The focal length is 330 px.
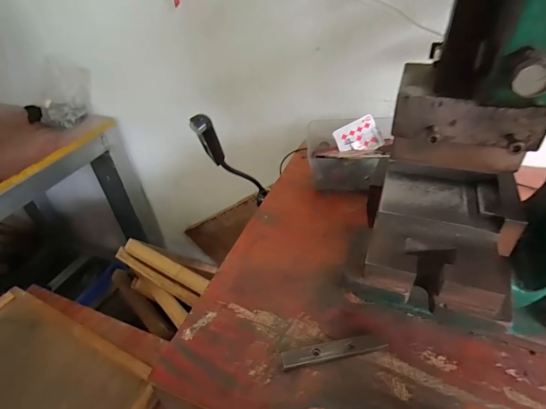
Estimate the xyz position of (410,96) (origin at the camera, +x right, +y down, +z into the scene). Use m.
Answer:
(0.103, -0.081, 0.249)

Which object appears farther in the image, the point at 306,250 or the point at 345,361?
the point at 306,250

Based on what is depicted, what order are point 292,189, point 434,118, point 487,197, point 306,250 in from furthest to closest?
point 292,189 → point 306,250 → point 487,197 → point 434,118

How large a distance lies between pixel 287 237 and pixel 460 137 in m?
0.26

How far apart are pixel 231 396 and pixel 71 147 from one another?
684mm

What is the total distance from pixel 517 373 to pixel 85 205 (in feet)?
4.11

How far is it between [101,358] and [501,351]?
572 mm

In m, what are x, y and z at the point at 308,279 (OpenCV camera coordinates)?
(0.043, 0.090, 0.400)

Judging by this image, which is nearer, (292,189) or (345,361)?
(345,361)

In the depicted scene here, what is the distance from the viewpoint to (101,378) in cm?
54.4

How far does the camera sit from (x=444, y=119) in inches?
9.86

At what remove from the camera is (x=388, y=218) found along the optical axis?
311 mm

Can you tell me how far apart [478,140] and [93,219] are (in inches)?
49.03

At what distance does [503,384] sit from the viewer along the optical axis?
0.29m

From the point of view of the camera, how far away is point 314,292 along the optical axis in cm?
38.4

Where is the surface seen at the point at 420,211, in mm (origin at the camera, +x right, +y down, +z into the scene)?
(137, 7, 309)

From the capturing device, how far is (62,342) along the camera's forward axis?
579 mm

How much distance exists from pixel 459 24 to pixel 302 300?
291 mm

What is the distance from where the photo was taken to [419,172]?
355mm

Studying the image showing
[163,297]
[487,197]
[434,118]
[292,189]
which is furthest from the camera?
[163,297]

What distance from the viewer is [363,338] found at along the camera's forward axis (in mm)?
332

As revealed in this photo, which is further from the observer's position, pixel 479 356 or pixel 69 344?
pixel 69 344

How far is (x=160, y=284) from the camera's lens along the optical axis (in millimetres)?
702
